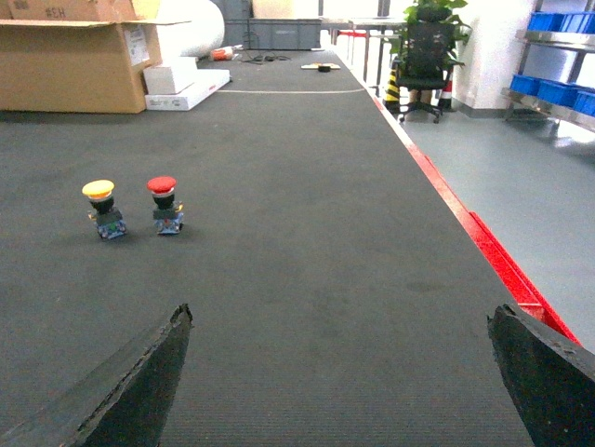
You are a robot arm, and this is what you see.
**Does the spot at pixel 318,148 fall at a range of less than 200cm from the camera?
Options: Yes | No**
Yes

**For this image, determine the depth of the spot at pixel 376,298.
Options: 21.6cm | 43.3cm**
43.3cm

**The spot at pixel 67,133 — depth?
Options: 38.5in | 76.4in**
38.5in

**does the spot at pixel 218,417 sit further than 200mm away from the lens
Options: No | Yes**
Yes

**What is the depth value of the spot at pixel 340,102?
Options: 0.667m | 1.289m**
1.289m

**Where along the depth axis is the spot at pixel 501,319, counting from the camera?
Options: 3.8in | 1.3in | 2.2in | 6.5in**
3.8in

